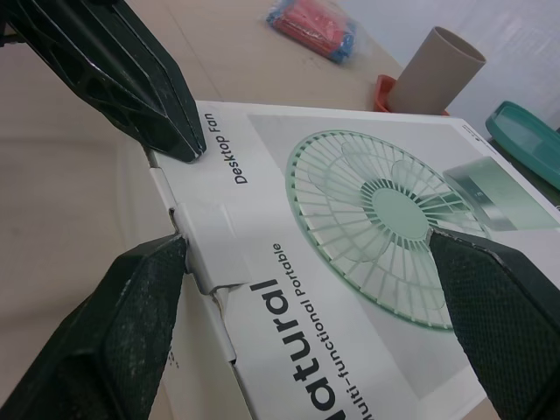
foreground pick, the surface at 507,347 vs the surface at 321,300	the surface at 507,347
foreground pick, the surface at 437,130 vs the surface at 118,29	the surface at 118,29
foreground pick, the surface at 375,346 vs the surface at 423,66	the surface at 375,346
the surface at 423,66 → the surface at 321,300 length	35.6 centimeters
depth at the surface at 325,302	10.9 centimeters
